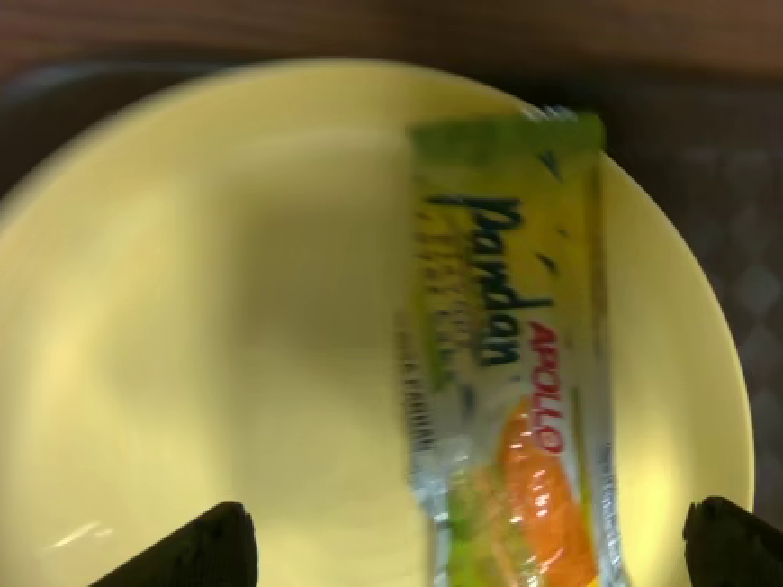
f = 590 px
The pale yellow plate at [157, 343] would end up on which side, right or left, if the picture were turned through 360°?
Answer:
left
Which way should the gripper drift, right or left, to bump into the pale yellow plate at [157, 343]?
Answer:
left
